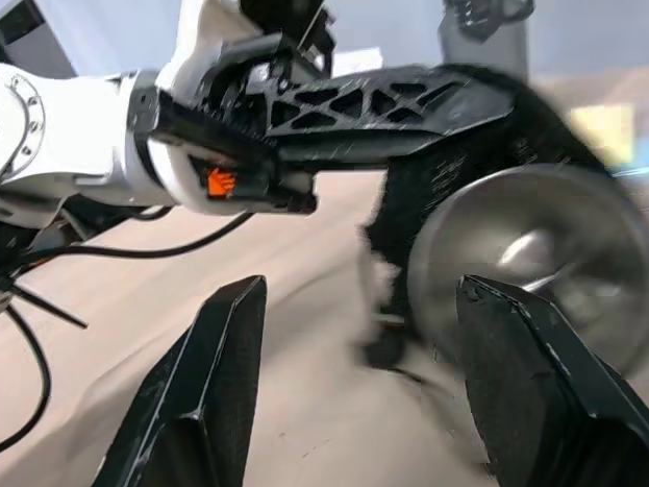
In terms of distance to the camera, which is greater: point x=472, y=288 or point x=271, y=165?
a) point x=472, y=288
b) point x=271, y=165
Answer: b
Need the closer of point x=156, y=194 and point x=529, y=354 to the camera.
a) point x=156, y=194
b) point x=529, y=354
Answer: b
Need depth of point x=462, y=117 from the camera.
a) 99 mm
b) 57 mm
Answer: a
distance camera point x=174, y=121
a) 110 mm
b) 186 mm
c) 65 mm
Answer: a
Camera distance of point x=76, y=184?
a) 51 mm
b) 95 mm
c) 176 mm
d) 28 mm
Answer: c
